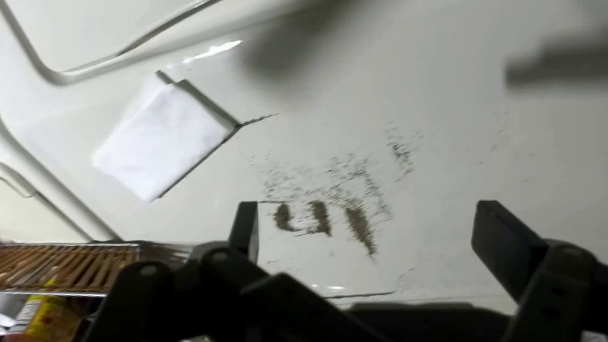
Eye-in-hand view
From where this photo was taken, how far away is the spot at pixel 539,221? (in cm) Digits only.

42.8

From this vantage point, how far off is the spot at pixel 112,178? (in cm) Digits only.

46.4

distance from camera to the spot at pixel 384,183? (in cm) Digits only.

41.9

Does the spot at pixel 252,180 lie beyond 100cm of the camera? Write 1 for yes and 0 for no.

0

